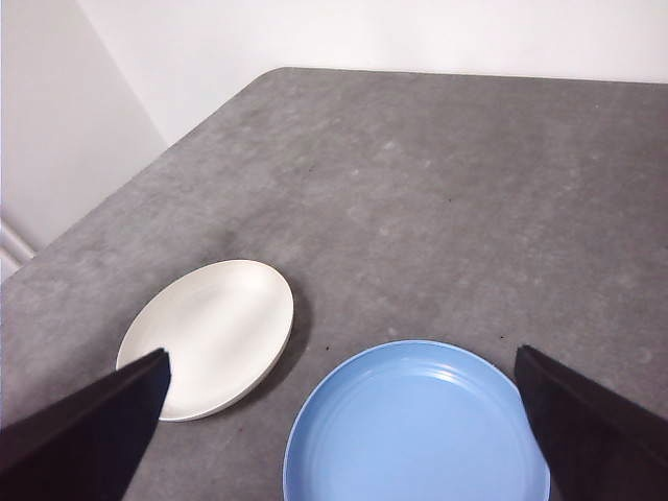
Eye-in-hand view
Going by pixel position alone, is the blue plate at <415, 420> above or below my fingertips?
Below
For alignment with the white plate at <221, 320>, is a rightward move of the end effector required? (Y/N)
N
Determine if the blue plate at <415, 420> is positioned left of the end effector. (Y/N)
N
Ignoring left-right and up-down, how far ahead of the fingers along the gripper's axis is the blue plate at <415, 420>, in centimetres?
Approx. 21 cm
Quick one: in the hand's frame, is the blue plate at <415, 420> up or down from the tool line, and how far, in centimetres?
20 cm down
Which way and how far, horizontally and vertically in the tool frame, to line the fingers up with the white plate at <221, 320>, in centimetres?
14 cm left, then 20 cm down
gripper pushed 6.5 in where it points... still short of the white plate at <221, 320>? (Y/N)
Y
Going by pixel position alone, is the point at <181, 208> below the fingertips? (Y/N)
N
